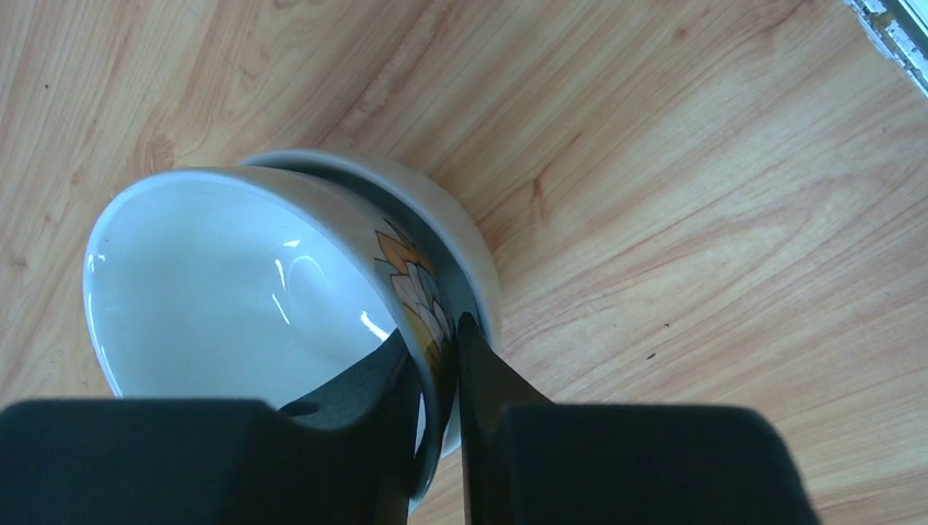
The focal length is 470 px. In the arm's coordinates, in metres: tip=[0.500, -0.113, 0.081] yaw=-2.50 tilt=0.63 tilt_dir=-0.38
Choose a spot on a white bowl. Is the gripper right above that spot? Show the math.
White bowl: at (219, 273)
Where the gripper would land: (488, 270)
Error right in the image ≈ -0.071 m
Error up in the image ≈ 0.012 m
Image right, in the arm's axes = (cos(yaw), sin(yaw)) = (cos(-2.50), sin(-2.50)) = (-0.801, -0.598)
Image up, in the arm's axes = (-sin(yaw), cos(yaw)) = (0.598, -0.801)
Move = error right * image right + error up * image up = -0.071 * (-0.801, -0.598) + 0.012 * (0.598, -0.801) = (0.064, 0.033) m
Target = tip + move = (0.500, -0.113) + (0.064, 0.033) = (0.564, -0.080) m
Distance to move = sqrt(0.064^2 + 0.033^2) = 0.072 m
Lined up (within 0.02 m)? 0.072 >= 0.02, so no
